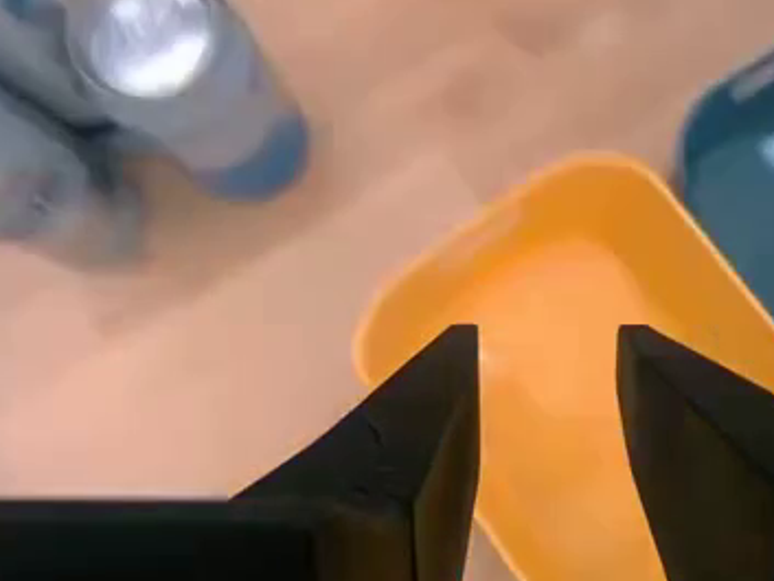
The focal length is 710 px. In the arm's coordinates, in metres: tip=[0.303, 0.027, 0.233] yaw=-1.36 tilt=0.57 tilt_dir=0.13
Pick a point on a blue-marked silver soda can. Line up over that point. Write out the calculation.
Blue-marked silver soda can: pixel (163, 51)
Spot straight below the gripper: (477, 385)
Offset right in the picture ~ -0.119 m
Offset up in the picture ~ 0.117 m
Picture right, in the arm's axes = (cos(yaw), sin(yaw)) = (cos(-1.36), sin(-1.36)) = (0.209, -0.978)
Picture up, in the arm's axes = (-sin(yaw), cos(yaw)) = (0.978, 0.209)
Move = offset right * picture right + offset up * picture up = -0.119 * (0.209, -0.978) + 0.117 * (0.978, 0.209) = (0.090, 0.141) m
New position = tip + move = (0.303, 0.027) + (0.090, 0.141) = (0.393, 0.168) m
Distance to move = sqrt(0.090**2 + 0.141**2) = 0.167 m
Lined up before the move (within 0.02 m)? 0.167 >= 0.02, so no
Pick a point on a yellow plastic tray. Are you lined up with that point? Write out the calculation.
Yellow plastic tray: pixel (584, 259)
Spot straight below the gripper: (477, 385)
Offset right in the picture ~ 0.053 m
Offset up in the picture ~ 0.062 m
Picture right, in the arm's axes = (cos(yaw), sin(yaw)) = (cos(-1.36), sin(-1.36)) = (0.209, -0.978)
Picture up, in the arm's axes = (-sin(yaw), cos(yaw)) = (0.978, 0.209)
Move = offset right * picture right + offset up * picture up = 0.053 * (0.209, -0.978) + 0.062 * (0.978, 0.209) = (0.072, -0.039) m
New position = tip + move = (0.303, 0.027) + (0.072, -0.039) = (0.375, -0.012) m
Distance to move = sqrt(0.072**2 + (-0.039)**2) = 0.082 m
Lined up (within 0.02 m)? 0.082 >= 0.02, so no
